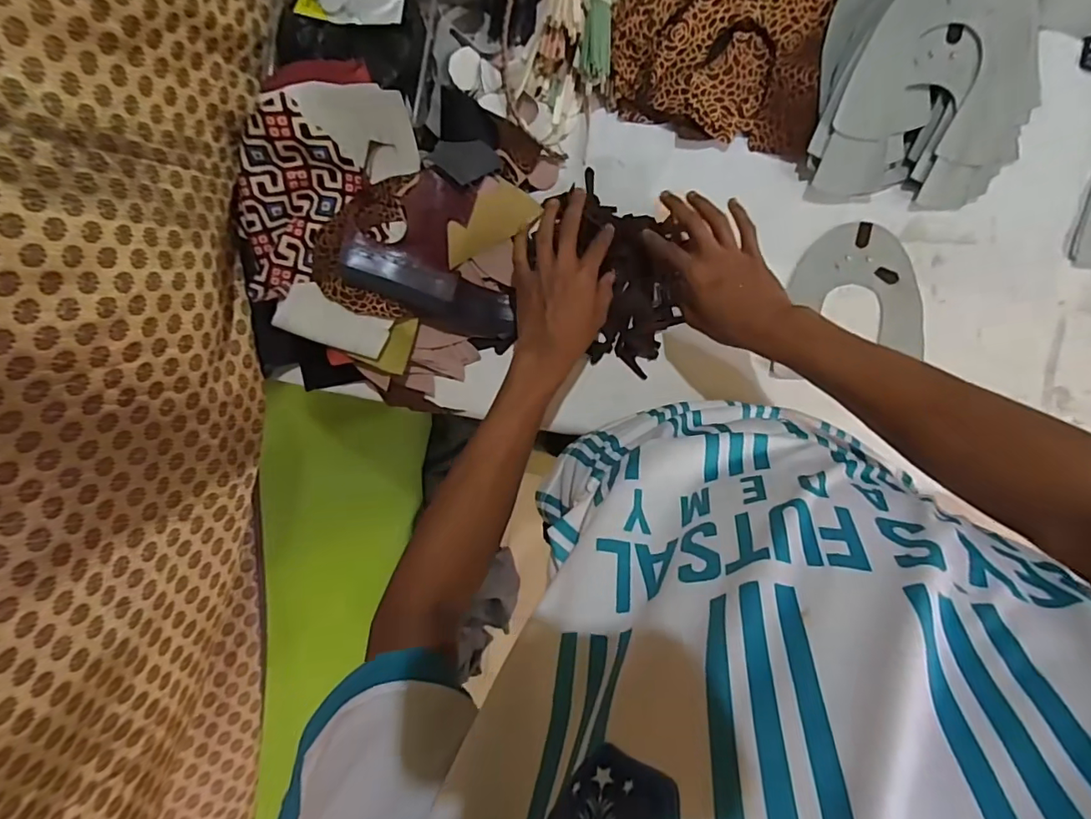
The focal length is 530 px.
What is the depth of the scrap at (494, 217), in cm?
56.0
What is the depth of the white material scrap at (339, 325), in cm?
54.4
